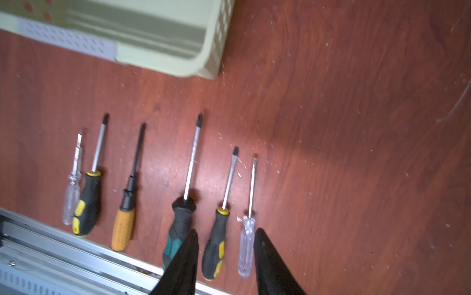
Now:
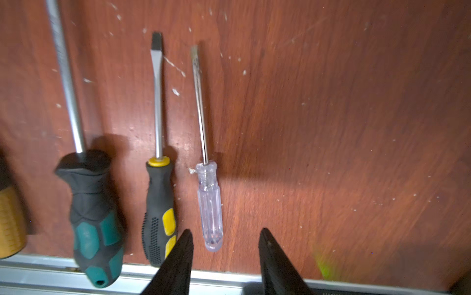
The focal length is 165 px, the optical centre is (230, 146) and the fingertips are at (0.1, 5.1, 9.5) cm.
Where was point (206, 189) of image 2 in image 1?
[247, 233]
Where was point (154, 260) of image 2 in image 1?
[208, 274]
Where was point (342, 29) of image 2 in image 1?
[332, 160]
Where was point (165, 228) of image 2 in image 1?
[219, 253]
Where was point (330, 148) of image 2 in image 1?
[326, 222]
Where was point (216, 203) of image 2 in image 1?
[251, 244]
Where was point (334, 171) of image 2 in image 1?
[329, 238]
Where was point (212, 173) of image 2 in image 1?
[252, 224]
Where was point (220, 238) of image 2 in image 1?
[250, 268]
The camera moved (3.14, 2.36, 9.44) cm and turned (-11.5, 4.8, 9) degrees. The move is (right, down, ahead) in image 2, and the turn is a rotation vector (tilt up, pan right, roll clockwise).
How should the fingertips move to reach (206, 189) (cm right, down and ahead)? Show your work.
Match in image 1: (247, 233)
Lens distortion: small
Without the rotation = (247, 233) rotated by (11.5, -4.8, -9) degrees = (242, 192)
Shift in x = 242 − 206 = 36 px
Pixels from centre = 242 − 230 = 12 px
Depth = (focal length × move right − pixels from centre × move ahead) ÷ shift = (165 × 3.14 − 12 × 9.44) ÷ 36 = (518.1 − 113.28) ÷ 36 = 404.82 ÷ 36 = 11.2 cm
Right of the camera = (x − centre x) × depth ÷ focal length = (206 − 230) × 11.2 ÷ 165 = -1.6 cm
Down from the camera = (y − centre y) × depth ÷ focal length = (189 − 146) × 11.2 ÷ 165 = 2.9 cm
From the fingertips = (right, down, depth) − fingertips = (-1.6, 2.9, 11.2) − (0.1, 5.1, 9.5) = (-1.7, -2.2, 1.7) cm
If I closed now, would that point be between the fingertips? no
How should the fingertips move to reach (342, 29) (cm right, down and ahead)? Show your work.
Match in image 1: (332, 160)
Lens distortion: small, but non-square pixels can throw off triangulation
Estimated depth ≈ 9.7 cm
Right of the camera ≈ 6.6 cm
Down from the camera ≈ -6.4 cm
From the fingertips = (right, down, depth) − fingertips = (6.6, -6.4, 9.7) − (0.1, 5.1, 9.5) = (6.5, -11.5, 0.2) cm
If I closed now, would that point be between the fingertips? no
